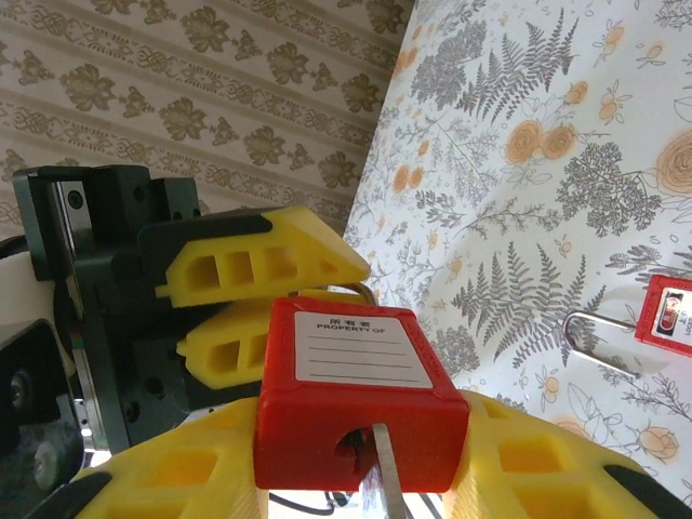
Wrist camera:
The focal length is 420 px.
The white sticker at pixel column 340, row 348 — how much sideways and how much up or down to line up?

0.1 in left, 0.7 in up.

